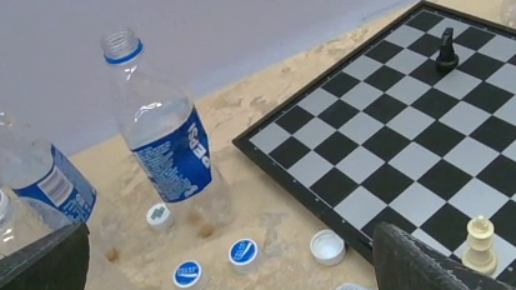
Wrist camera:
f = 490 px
[request] If the bottle at (161, 126) were pushed directly toward the centre of the photo, which way would it move in the image, left or right?
[reply] Right
[request] Moving the center of a region of interest from the bottle at (161, 126) over to the white cap at (327, 248), is the horizontal move to the right or left?
[reply] Right
